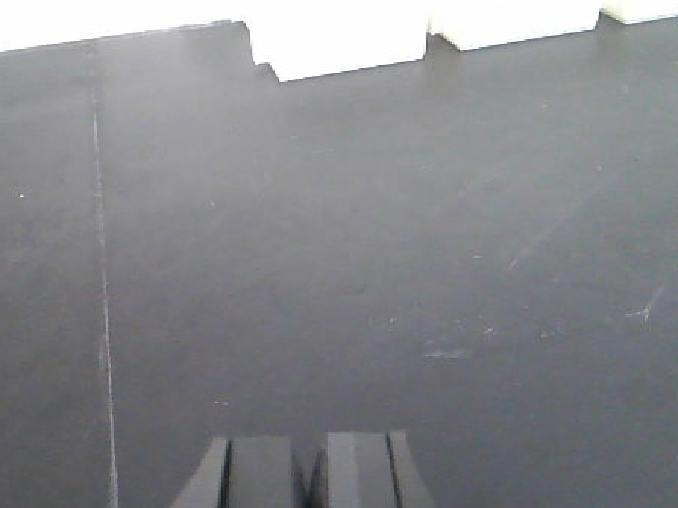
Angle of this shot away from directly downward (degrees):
57
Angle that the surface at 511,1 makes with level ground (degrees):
79
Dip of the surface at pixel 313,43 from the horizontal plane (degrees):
83
